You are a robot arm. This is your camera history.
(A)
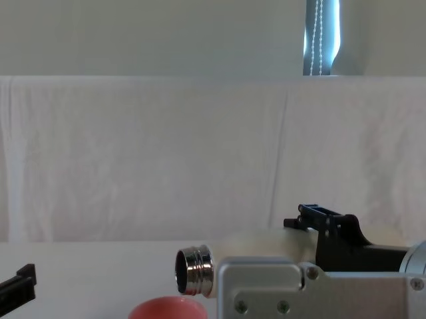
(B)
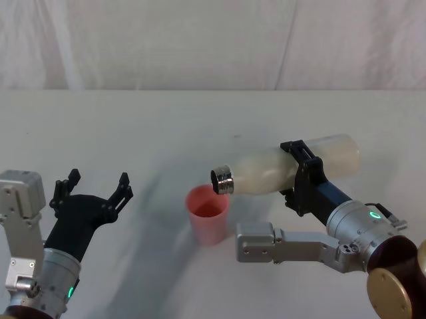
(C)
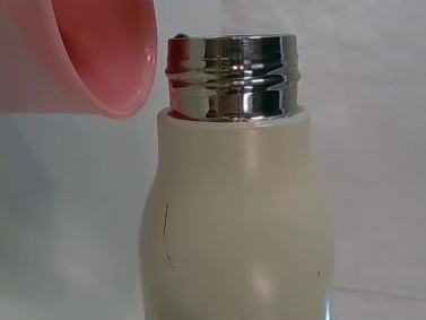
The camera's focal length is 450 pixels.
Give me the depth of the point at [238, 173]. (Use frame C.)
Estimated at 12.7cm.

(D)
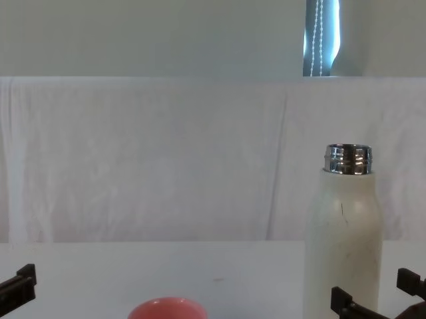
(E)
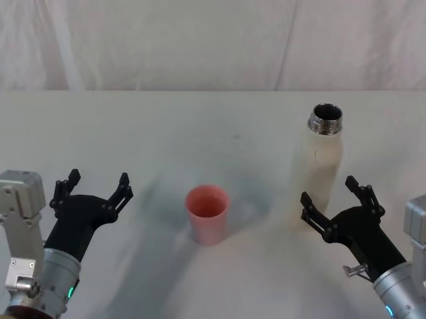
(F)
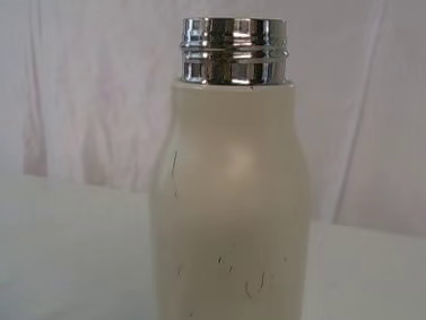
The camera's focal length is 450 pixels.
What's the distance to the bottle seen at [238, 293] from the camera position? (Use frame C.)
Roughly 13.2cm from the viewpoint.

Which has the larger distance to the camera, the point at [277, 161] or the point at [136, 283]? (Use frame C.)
The farther one is the point at [136, 283].

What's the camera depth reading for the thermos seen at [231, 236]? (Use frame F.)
Looks like 15.1cm.

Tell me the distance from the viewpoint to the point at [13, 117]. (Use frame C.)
I'd say 21.8cm.

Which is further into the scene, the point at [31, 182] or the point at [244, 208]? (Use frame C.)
My answer is the point at [31, 182].

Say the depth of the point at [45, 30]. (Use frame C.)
The depth is 11.6cm.

